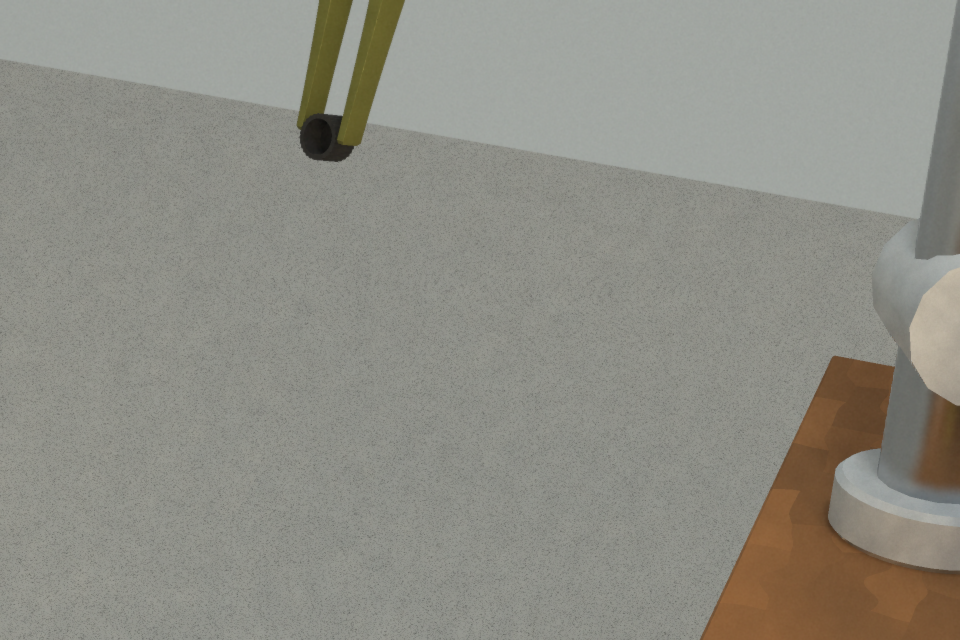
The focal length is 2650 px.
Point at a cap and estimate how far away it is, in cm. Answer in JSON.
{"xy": [323, 138], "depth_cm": 146.7}
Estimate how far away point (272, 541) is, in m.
3.583
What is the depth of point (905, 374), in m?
1.517
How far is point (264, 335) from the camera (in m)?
4.392
